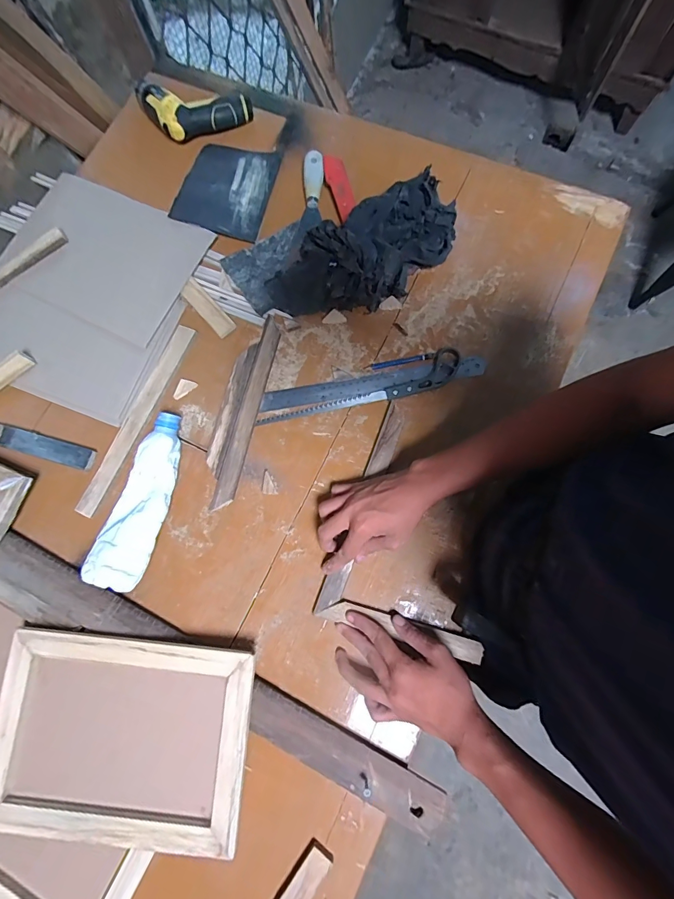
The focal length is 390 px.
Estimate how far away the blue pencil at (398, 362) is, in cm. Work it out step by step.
Edge pixels: (370, 367), (433, 355)
Physical size across the view ≈ 9.3 cm
Apparent size = sqrt((433 - 370)^2 + (367 - 355)^2) = 64 px
Distance = focal length * physical size / apparent size = 390 * 9.3 / 64 = 56.7 cm
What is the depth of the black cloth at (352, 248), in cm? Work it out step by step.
Edge pixels: (273, 304), (456, 212)
Physical size across the view ≈ 29.6 cm
Apparent size = sqrt((456 - 273)^2 + (304 - 212)^2) = 205 px
Distance = focal length * physical size / apparent size = 390 * 29.6 / 205 = 56.3 cm
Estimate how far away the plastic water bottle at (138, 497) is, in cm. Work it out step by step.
Edge pixels: (179, 415), (98, 588)
Physical size across the view ≈ 24.6 cm
Apparent size = sqrt((179 - 98)^2 + (588 - 415)^2) = 191 px
Distance = focal length * physical size / apparent size = 390 * 24.6 / 191 = 50.2 cm
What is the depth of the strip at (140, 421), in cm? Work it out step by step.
Edge pixels: (188, 328), (82, 515)
Physical size across the view ≈ 30.3 cm
Apparent size = sqrt((188 - 82)^2 + (515 - 328)^2) = 215 px
Distance = focal length * physical size / apparent size = 390 * 30.3 / 215 = 55.0 cm
